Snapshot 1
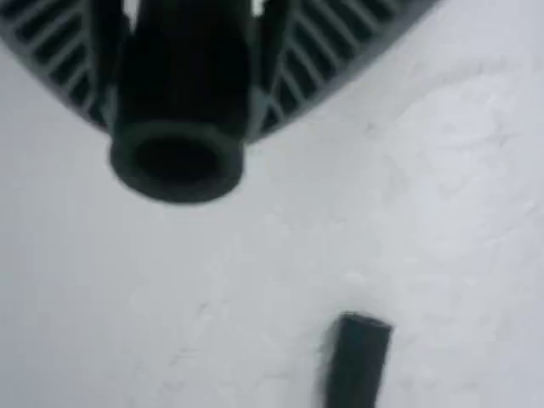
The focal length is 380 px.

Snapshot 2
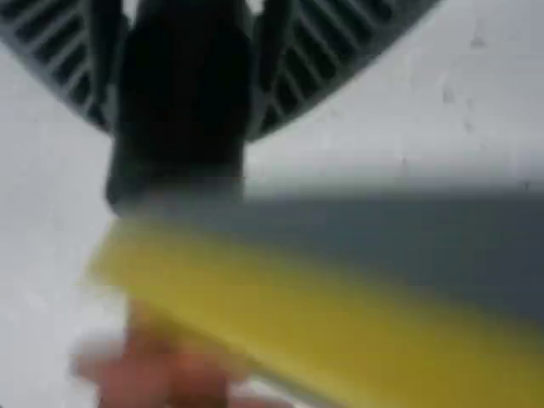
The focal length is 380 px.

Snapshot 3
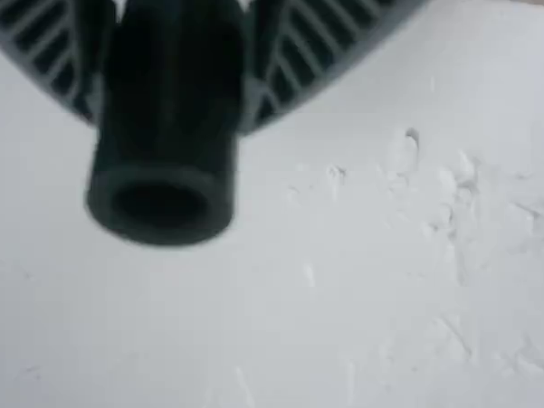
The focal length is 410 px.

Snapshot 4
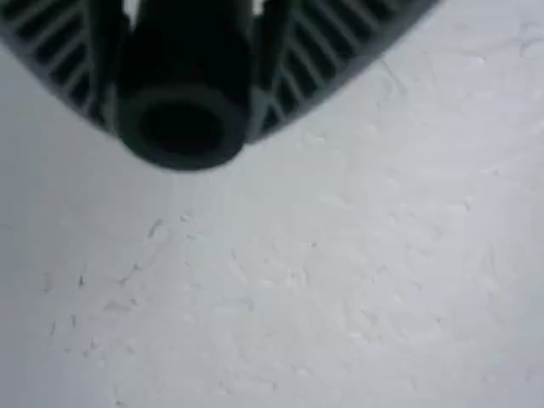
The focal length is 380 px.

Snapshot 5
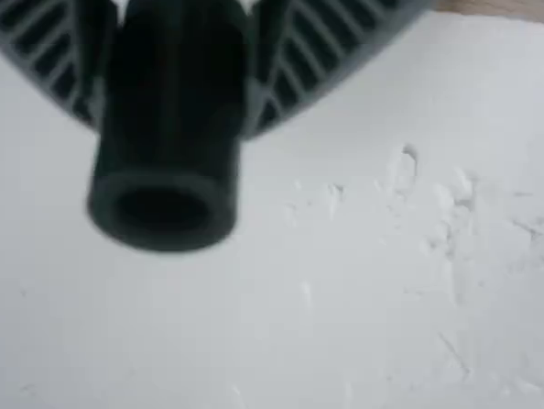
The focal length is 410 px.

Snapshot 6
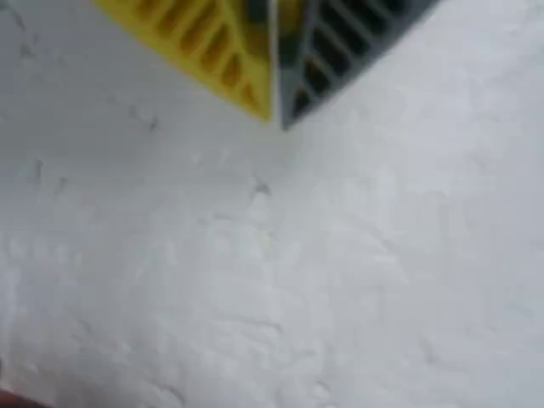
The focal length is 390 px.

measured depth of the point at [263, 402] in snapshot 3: 24 centimetres
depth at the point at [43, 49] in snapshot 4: 7 centimetres
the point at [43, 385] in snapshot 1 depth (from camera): 28 centimetres
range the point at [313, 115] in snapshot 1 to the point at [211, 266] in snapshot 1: 13 centimetres
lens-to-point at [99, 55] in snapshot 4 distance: 8 centimetres
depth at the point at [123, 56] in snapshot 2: 8 centimetres
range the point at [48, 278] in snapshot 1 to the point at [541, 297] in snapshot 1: 34 centimetres
